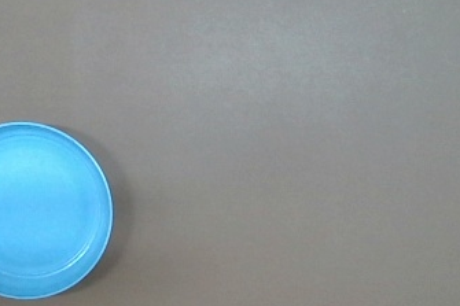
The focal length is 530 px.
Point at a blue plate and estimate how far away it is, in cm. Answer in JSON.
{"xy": [21, 194], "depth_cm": 59.8}
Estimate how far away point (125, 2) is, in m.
0.583
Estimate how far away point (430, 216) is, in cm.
59.9
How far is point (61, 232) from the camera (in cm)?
59.9
